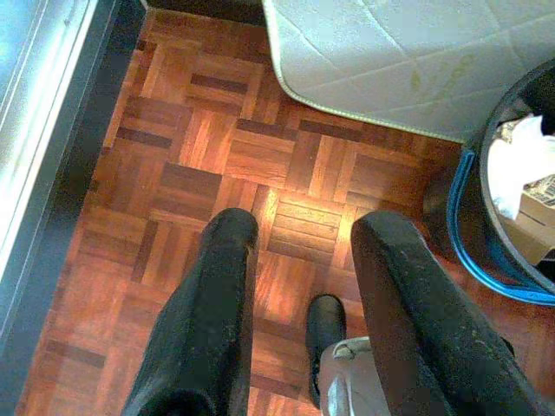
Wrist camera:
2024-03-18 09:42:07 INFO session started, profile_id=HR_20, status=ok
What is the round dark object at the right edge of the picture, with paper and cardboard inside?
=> A bin
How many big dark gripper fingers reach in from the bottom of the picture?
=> Two
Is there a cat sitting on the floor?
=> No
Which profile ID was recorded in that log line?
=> The log line recorded the profile ID HR_20.
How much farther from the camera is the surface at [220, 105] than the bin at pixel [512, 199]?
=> 10.0 inches
